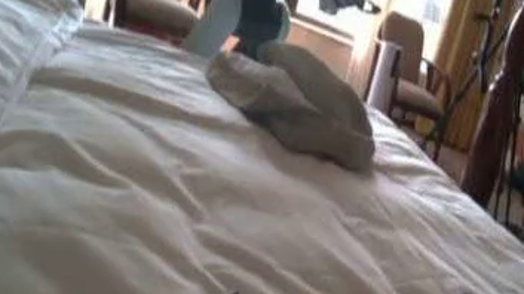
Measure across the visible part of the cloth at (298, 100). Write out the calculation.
Physical size ≈ 44.5 cm
Edge pixels: (241, 55), (372, 159)
Size in the image = √((372 − 241)² + (159 − 55)²) = 167 px
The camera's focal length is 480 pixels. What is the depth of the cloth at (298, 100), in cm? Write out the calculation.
Depth = focal length × physical size ÷ size in the image = 480 × 44.5 ÷ 167 = 127.9 cm
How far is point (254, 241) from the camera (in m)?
0.668
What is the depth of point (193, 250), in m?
0.603
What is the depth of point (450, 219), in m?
1.009
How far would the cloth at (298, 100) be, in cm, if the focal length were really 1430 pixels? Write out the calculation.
Depth = focal length × physical size ÷ size in the image = 1430 × 44.5 ÷ 167 = 381.0 cm
